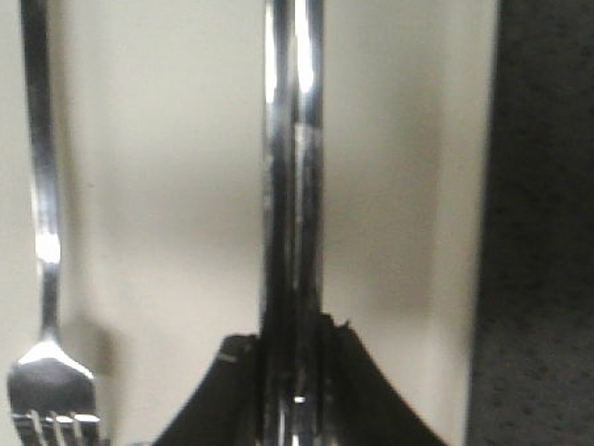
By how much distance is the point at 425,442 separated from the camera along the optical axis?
79 mm

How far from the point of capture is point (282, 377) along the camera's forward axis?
0.367 ft

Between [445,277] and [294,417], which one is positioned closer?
[294,417]

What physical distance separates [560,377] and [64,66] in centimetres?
16.2

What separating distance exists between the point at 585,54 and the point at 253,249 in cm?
10.1

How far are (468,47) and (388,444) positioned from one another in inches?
4.63

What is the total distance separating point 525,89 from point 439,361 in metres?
0.078

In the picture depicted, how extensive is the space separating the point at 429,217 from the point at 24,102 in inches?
4.50

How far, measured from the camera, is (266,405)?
11.0cm

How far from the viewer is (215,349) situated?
0.613ft

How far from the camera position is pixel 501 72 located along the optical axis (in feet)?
0.560

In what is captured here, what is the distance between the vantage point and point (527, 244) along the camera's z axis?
0.589 feet

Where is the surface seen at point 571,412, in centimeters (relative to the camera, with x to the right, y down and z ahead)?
(7.8, 5.4, 18.9)

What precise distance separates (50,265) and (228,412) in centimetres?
11.4

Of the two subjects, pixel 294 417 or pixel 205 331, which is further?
pixel 205 331

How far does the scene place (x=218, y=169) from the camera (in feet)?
0.578

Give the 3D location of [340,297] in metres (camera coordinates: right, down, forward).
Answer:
(0.012, 0.021, 0.182)

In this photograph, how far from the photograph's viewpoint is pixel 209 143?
0.573 feet

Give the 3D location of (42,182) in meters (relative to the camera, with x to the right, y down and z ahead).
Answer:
(-0.070, -0.011, 0.177)

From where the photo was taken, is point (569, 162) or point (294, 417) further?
point (569, 162)

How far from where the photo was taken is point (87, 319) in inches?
7.31
